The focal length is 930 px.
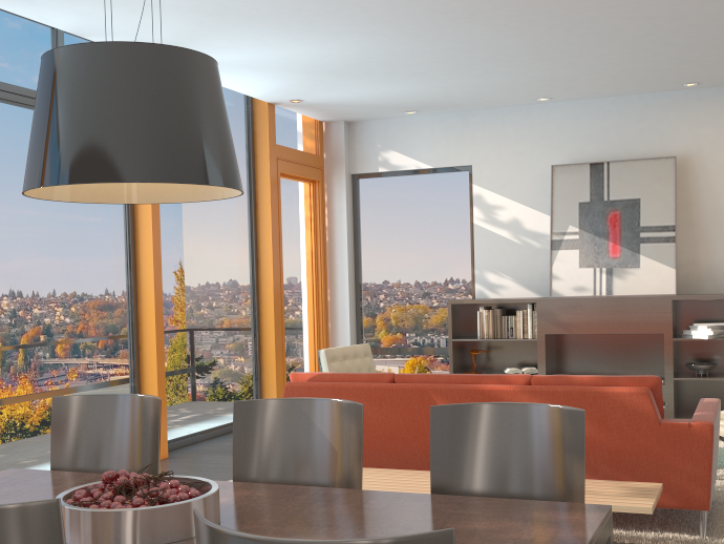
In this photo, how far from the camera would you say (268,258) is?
919 centimetres

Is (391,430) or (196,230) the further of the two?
(196,230)

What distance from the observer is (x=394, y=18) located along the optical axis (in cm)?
640

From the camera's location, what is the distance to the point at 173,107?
229 cm

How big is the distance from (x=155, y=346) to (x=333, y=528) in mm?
5198

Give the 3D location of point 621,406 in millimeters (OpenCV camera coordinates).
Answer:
(1286, 668, 4556)

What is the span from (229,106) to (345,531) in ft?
23.0

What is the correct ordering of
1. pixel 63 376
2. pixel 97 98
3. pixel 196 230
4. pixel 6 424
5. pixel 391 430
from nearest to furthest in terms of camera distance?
pixel 97 98 < pixel 391 430 < pixel 6 424 < pixel 63 376 < pixel 196 230

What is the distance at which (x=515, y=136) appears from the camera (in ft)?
31.8

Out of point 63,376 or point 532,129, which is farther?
point 532,129

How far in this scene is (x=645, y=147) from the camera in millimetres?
9184

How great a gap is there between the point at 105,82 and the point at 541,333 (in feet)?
23.3

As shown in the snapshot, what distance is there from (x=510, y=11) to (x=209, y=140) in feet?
14.4

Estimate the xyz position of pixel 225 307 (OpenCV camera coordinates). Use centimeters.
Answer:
(-128, 33, 871)

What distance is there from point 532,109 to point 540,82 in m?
1.07

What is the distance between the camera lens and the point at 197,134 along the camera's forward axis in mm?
2326

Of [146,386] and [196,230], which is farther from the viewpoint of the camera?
[196,230]

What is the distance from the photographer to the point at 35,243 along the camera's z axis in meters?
6.47

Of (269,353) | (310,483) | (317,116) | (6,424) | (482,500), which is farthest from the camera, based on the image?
(317,116)

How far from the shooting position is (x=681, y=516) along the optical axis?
5.00 meters

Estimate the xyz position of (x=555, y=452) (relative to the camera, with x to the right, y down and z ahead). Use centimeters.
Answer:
(58, 54, 277)

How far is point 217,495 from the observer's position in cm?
249

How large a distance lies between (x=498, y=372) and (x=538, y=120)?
2618 millimetres
